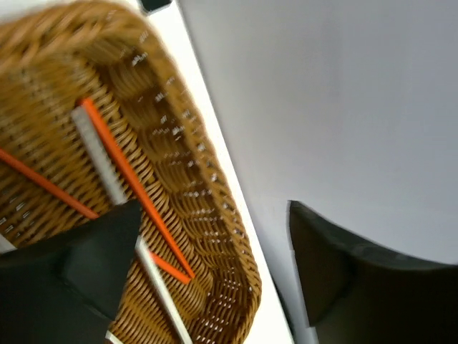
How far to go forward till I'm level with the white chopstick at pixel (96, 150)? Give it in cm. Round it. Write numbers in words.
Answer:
Four centimetres.
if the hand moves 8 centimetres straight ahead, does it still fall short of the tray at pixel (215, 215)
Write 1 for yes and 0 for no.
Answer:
0
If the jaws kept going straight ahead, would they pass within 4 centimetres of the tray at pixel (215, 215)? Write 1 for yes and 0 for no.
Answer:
0
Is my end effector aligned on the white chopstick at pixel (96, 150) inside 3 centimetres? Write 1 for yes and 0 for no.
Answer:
0
